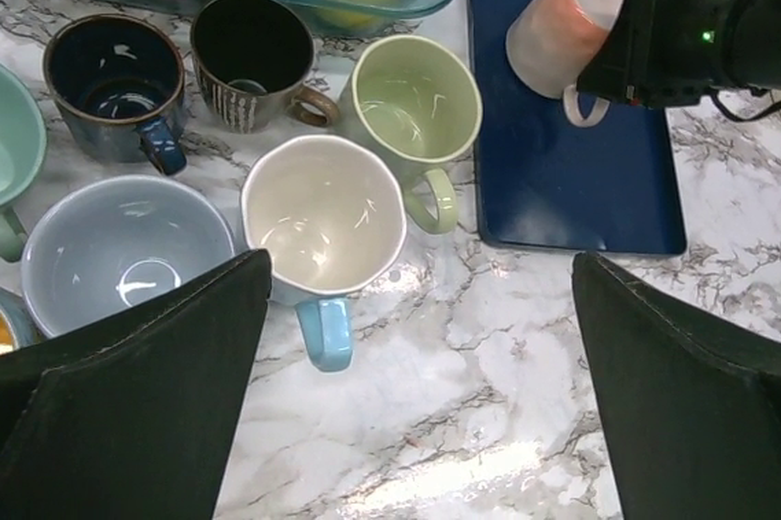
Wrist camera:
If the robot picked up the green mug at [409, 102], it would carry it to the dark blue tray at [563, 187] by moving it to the right in the frame.
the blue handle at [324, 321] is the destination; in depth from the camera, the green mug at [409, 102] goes closer
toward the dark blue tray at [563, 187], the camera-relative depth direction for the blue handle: farther
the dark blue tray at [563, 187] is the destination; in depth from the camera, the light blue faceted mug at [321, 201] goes farther
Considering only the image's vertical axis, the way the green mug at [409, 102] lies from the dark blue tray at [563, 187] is up.
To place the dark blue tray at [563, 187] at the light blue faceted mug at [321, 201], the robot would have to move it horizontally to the left in the image.
